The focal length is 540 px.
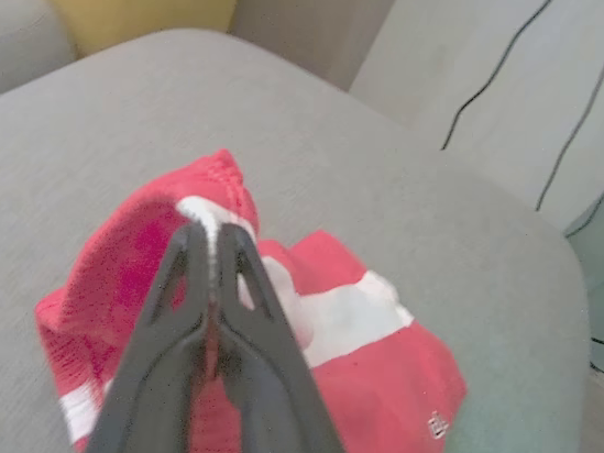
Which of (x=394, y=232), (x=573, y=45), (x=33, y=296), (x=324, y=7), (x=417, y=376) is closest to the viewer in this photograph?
(x=33, y=296)

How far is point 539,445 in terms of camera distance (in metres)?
0.39

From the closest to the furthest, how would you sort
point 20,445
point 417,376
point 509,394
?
point 20,445, point 417,376, point 509,394

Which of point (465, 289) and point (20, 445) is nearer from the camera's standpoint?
point (20, 445)

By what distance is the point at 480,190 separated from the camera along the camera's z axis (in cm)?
58.2

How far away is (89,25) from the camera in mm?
629

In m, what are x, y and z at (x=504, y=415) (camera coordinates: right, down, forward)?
(0.131, 0.124, 0.385)

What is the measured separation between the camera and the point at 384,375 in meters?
0.30

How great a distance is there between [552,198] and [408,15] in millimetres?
433

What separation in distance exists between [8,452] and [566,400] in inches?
14.97

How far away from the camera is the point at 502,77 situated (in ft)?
3.33

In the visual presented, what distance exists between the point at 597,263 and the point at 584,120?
0.28 metres

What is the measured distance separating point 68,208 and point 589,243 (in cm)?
83.1

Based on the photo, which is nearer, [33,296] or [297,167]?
[33,296]

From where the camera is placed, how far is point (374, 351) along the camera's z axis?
0.31 metres

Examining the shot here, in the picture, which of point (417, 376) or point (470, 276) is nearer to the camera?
point (417, 376)

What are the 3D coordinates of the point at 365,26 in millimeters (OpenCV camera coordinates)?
(105, -337, 918)

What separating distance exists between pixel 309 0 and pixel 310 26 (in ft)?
0.13

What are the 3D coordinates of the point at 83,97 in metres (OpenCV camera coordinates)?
(-0.184, -0.109, 0.426)

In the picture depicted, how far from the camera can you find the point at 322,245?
1.229 feet

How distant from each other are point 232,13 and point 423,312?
25.63 inches

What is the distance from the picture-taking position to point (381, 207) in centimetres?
47.5

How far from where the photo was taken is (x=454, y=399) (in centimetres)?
33.7
